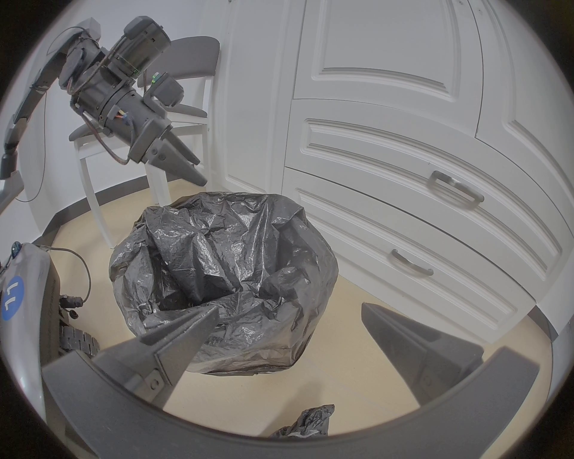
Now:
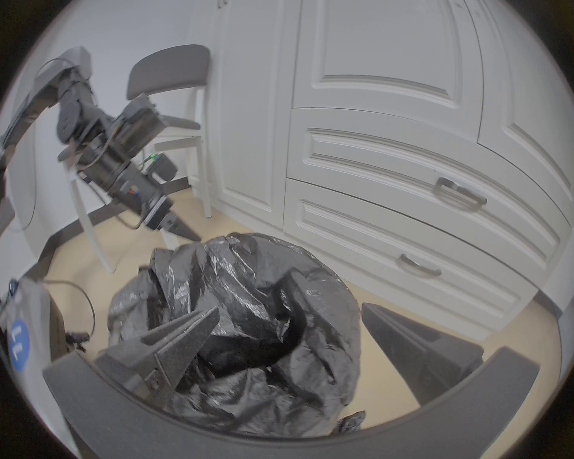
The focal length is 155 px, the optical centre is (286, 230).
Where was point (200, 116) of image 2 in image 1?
[207, 105]
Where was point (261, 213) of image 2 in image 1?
hidden
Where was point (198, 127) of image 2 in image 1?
[205, 115]
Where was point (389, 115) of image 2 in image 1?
[385, 107]
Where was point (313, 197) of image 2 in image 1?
[308, 187]
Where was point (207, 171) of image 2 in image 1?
[212, 159]
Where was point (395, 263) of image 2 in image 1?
[386, 258]
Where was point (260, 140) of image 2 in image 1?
[262, 129]
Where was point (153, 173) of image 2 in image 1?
moved
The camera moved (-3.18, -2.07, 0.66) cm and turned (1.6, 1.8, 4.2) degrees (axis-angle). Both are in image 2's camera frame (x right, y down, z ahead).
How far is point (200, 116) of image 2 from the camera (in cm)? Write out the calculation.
In image 1: (207, 105)
Lens distortion: too large to triangulate
Depth: about 47.2 cm
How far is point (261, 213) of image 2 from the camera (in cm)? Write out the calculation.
In image 1: hidden, so can't triangulate
Depth: about 55.6 cm
